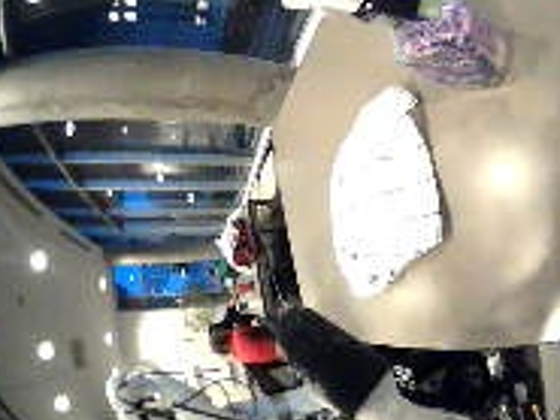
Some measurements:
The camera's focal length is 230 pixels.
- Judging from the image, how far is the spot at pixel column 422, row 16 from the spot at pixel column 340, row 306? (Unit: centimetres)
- Close to 65.8 cm.
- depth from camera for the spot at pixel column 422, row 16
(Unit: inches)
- The camera is 5.0 in from the spot at pixel column 422, row 16.
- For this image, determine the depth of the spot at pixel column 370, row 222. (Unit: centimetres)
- 38.0 cm from the camera.
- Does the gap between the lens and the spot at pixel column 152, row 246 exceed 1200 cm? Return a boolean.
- false
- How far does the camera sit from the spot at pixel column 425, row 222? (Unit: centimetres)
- Close to 29.0 cm.
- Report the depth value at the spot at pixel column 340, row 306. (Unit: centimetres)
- The spot at pixel column 340, row 306 sits about 61.1 cm away.
